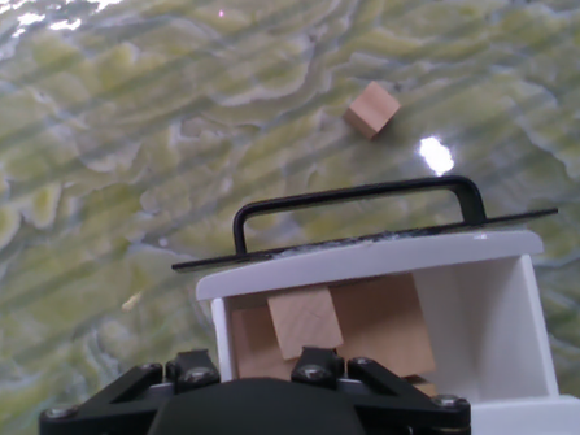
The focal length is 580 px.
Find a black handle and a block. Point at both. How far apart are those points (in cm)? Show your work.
Black handle: pixel (458, 183), depth ~ 34.6 cm
Block: pixel (369, 114), depth ~ 45.7 cm
Difference across the image ~ 6.5 cm
Depth difference = 45.7 - 34.6 = 11.1 cm
Distance = sqrt(difference across the image**2 + depth difference**2) = sqrt(6.5**2 + 11.1**2) = 12.9 cm
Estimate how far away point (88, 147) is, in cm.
47.3
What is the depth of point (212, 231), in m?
0.468
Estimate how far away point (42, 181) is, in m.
0.468
